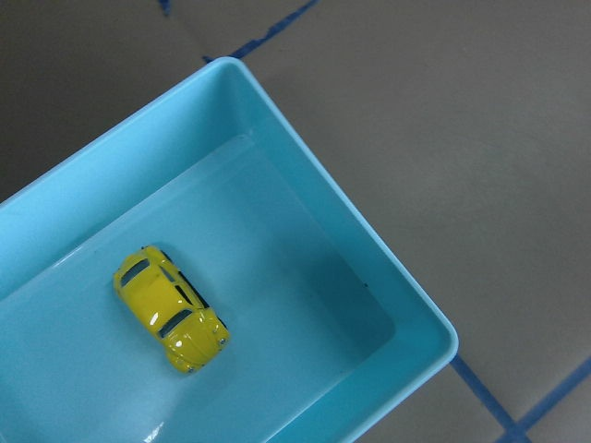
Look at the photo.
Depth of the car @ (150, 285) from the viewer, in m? I'd estimate 0.335 metres.
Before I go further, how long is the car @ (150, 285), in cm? 10.9 centimetres.
